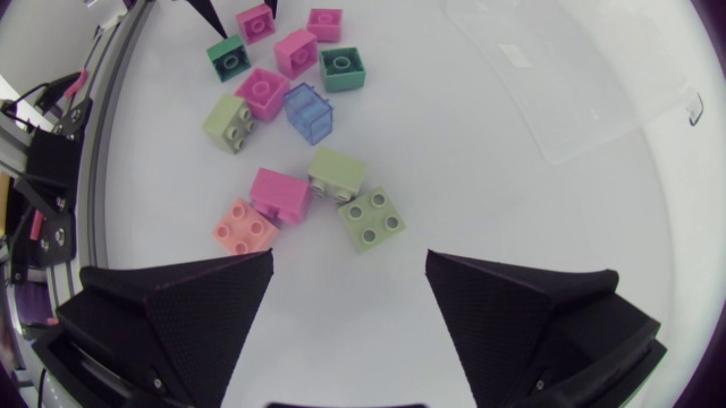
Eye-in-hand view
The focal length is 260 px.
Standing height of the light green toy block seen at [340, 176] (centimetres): 3.0
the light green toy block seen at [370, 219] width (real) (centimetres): 3.0
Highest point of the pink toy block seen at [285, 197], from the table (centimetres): 3.1
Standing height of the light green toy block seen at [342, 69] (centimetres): 2.3
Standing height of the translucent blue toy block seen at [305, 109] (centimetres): 3.0
